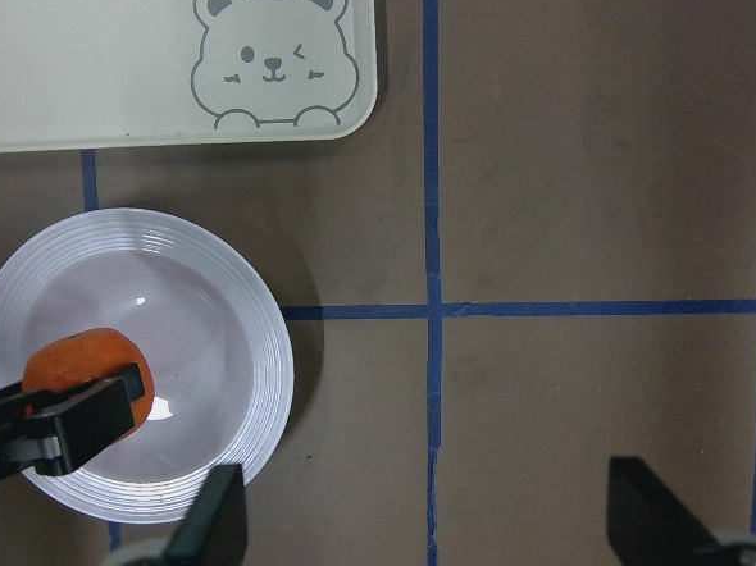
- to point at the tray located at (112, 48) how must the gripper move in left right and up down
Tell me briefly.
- Roughly 196 mm left and 174 mm up.
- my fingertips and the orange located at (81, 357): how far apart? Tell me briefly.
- 261 mm from the fingertips.
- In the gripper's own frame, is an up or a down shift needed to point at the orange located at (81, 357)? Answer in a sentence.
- In the gripper's frame, pointing straight at the orange located at (81, 357) requires the gripper to move down.
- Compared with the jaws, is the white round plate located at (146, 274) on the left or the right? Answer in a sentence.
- It's left for the white round plate located at (146, 274).
